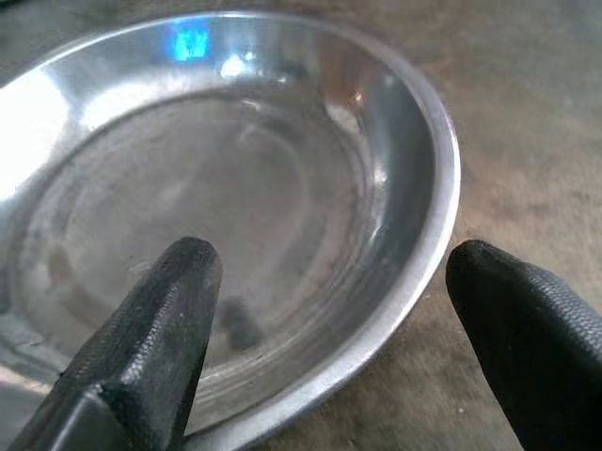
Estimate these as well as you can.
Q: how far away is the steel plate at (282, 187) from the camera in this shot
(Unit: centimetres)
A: 15.8
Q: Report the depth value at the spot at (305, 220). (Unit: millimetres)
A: 146
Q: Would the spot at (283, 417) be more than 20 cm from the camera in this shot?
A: Nope.
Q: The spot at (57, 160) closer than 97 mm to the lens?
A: Nope.
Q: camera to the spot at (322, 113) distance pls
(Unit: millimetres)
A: 171
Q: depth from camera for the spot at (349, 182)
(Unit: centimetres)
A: 15.2
